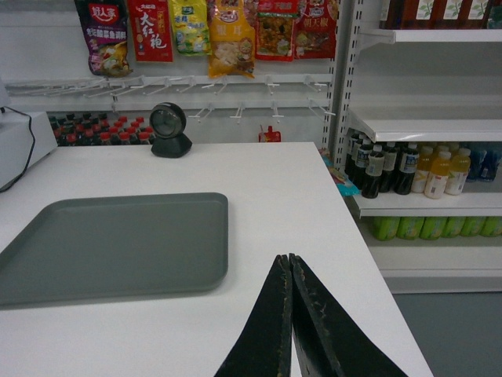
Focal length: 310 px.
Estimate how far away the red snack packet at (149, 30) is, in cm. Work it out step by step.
Physical size ≈ 13.3 cm
Opposite edges: (133, 32), (169, 28)
Apparent size = √((169 - 133)² + (32 - 28)²) = 36 px
Depth = focal length × physical size / apparent size = 310 × 13.3 / 36 = 114.5 cm
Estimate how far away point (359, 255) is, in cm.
49.2
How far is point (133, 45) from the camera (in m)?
1.145
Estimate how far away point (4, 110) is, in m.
0.761
